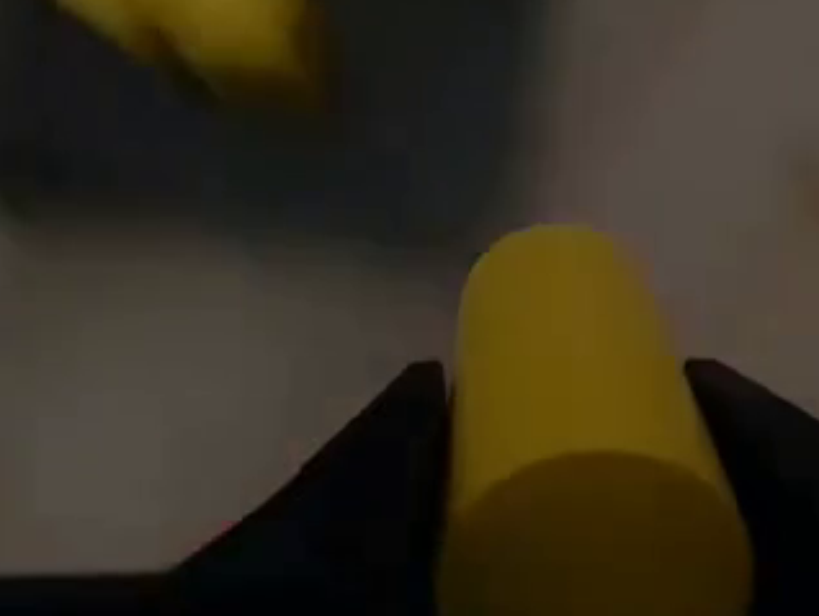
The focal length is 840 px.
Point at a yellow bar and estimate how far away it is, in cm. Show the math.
Pixel: (580, 460)
Opposite edges: (451, 465), (719, 465)
Apparent size = 719 − 451 = 268 px
Actual size ≈ 2.5 cm
Distance = focal length × actual size / apparent size = 840 × 2.5 / 268 = 7.8 cm
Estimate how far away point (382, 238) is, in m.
0.248
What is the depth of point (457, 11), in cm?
25.9
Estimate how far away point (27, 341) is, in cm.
25.6
